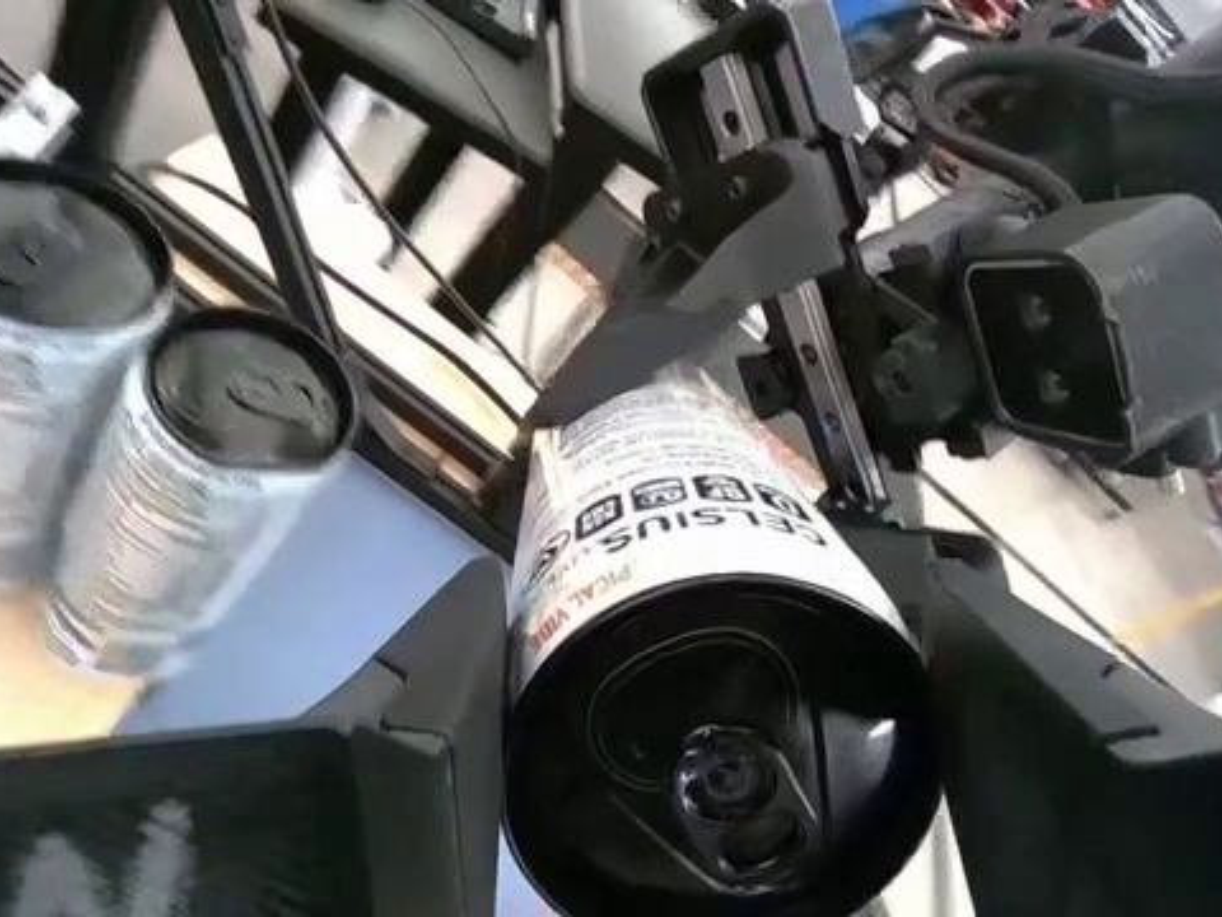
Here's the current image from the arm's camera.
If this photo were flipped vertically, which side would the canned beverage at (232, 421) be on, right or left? Left.
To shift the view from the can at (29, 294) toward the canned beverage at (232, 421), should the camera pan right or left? Right.
